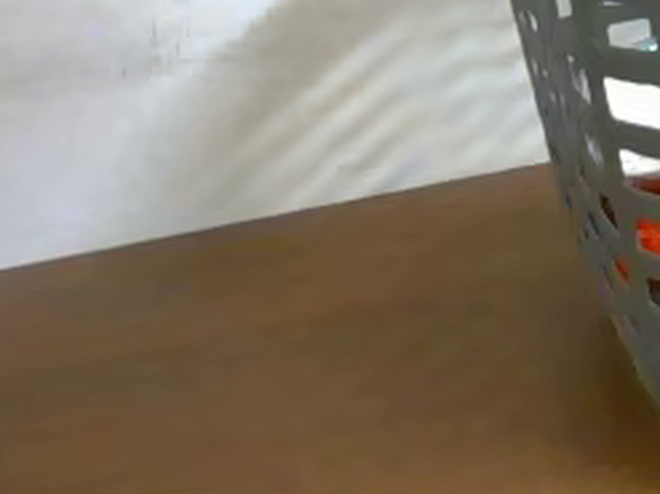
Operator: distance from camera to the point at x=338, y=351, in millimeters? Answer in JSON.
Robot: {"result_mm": 467}
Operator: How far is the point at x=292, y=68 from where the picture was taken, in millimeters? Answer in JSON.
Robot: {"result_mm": 596}
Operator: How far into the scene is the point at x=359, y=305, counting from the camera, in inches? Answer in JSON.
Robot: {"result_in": 19.8}
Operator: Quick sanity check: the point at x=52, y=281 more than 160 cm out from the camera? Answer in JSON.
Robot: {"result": false}
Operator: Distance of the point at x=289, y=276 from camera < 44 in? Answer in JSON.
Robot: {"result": true}
